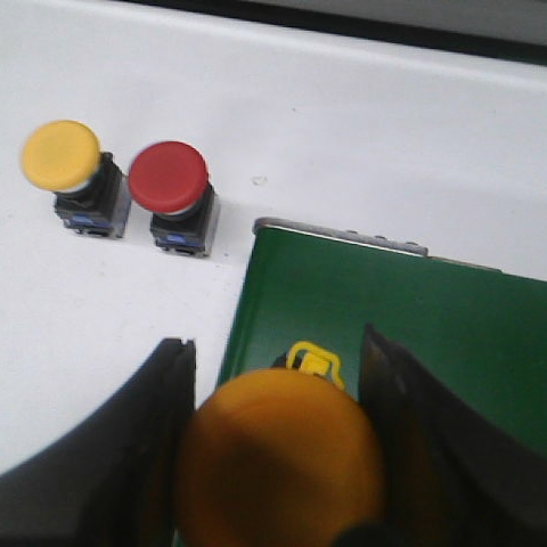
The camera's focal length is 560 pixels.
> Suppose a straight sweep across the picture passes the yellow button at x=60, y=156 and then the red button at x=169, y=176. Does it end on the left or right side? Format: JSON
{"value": "right"}
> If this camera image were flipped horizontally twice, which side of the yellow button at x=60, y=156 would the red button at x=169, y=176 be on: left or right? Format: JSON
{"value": "right"}
